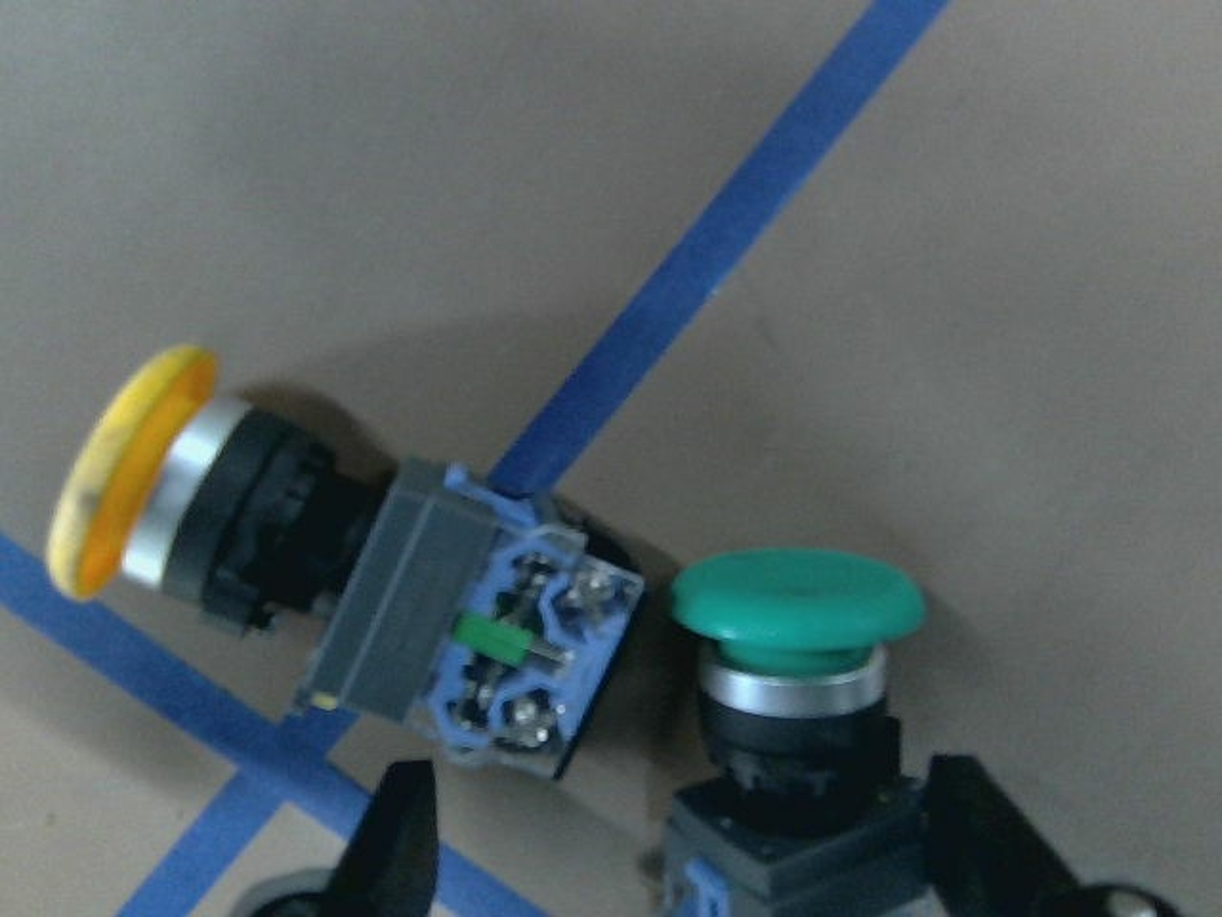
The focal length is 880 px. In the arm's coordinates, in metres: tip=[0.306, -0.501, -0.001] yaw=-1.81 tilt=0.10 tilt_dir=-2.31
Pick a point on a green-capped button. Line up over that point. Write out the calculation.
Green-capped button: at (797, 658)
Where the gripper would land: (684, 779)
Offset right in the image ≈ 0.010 m
Offset up in the image ≈ 0.034 m
Image right, in the arm's axes = (cos(yaw), sin(yaw)) = (cos(-1.81), sin(-1.81)) = (-0.237, -0.972)
Image up, in the arm's axes = (-sin(yaw), cos(yaw)) = (0.972, -0.237)
Move = offset right * image right + offset up * image up = 0.010 * (-0.237, -0.972) + 0.034 * (0.972, -0.237) = (0.031, -0.018) m
Goal = tip + move = (0.306, -0.501) + (0.031, -0.018) = (0.337, -0.519) m
Length of the move = sqrt(0.031^2 + (-0.018)^2) = 0.036 m
Already lined up (within 0.02 m)? 0.036 >= 0.02, so no
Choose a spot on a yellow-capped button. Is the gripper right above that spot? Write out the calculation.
Yellow-capped button: at (289, 545)
Where the gripper would land: (684, 779)
Offset right in the image ≈ -0.059 m
Offset up in the image ≈ 0.052 m
Image right, in the arm's axes = (cos(yaw), sin(yaw)) = (cos(-1.81), sin(-1.81)) = (-0.237, -0.972)
Image up, in the arm's axes = (-sin(yaw), cos(yaw)) = (0.972, -0.237)
Move = offset right * image right + offset up * image up = -0.059 * (-0.237, -0.972) + 0.052 * (0.972, -0.237) = (0.065, 0.045) m
Goal = tip + move = (0.306, -0.501) + (0.065, 0.045) = (0.371, -0.456) m
Length of the move = sqrt(0.065^2 + 0.045^2) = 0.079 m
Lined up (within 0.02 m)? 0.079 >= 0.02, so no
